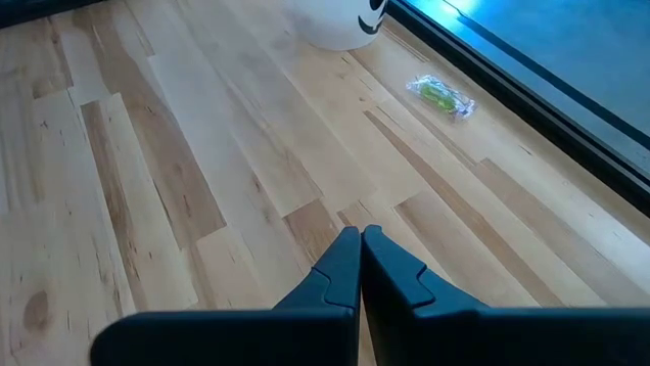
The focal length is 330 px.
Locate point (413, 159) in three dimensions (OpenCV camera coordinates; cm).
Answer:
(8.7, -2.3, 32.7)

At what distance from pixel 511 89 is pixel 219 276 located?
35.0 cm

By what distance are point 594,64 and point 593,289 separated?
202.9 cm

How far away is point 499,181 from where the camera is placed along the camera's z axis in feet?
1.017

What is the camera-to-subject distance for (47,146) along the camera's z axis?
348 mm

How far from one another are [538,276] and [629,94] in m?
1.937

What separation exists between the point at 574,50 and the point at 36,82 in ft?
7.502

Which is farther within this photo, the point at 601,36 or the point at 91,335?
the point at 601,36

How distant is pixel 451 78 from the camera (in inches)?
15.38

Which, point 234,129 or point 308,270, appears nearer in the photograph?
point 308,270

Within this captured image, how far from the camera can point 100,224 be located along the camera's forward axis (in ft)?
0.972

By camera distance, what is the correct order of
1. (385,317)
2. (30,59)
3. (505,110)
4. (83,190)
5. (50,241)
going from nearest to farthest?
(385,317), (50,241), (83,190), (505,110), (30,59)

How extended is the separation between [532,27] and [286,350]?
242.5 centimetres

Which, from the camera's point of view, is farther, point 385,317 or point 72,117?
point 72,117

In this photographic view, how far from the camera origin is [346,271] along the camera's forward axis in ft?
0.237

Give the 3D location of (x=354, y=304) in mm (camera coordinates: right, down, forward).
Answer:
(5, 22, 60)

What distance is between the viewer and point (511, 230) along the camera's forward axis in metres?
0.282

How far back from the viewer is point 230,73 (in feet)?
1.330

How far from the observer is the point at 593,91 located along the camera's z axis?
1.603 meters

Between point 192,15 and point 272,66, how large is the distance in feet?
0.567

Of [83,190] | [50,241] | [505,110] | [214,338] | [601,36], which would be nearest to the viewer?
[214,338]

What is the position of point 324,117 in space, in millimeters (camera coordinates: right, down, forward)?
(0, -72, 362)

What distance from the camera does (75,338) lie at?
9.65 inches
